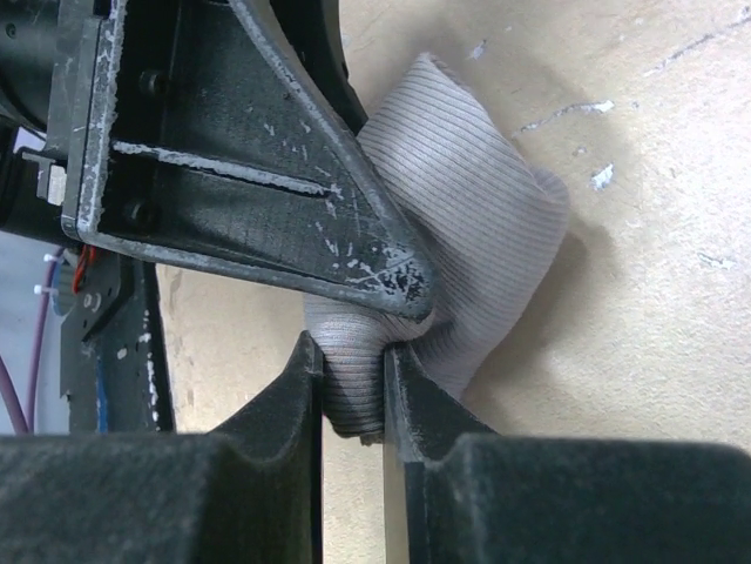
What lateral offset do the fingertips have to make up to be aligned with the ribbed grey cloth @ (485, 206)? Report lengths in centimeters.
Right: 3.1cm

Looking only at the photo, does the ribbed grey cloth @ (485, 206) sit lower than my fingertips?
No

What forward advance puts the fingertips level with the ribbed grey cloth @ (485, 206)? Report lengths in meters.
0.009m

